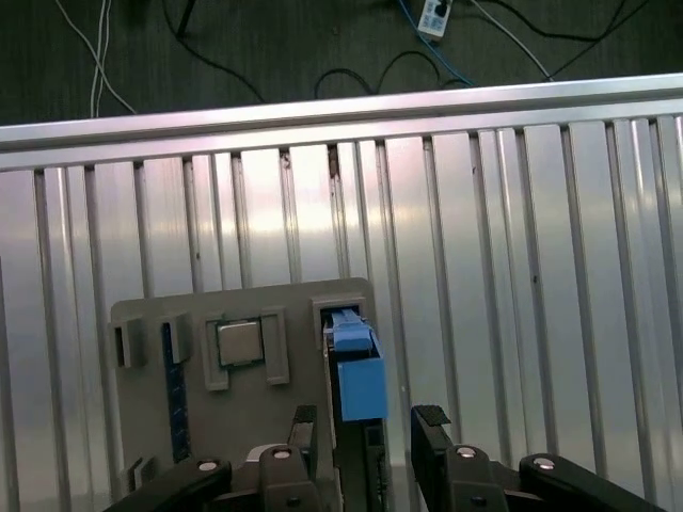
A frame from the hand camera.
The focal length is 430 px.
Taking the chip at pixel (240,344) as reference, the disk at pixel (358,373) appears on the right side in the photo.
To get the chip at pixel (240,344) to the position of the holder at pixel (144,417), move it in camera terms 7.7 cm left, 5.9 cm down and 0.4 cm forward.
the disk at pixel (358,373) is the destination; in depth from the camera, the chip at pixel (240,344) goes closer
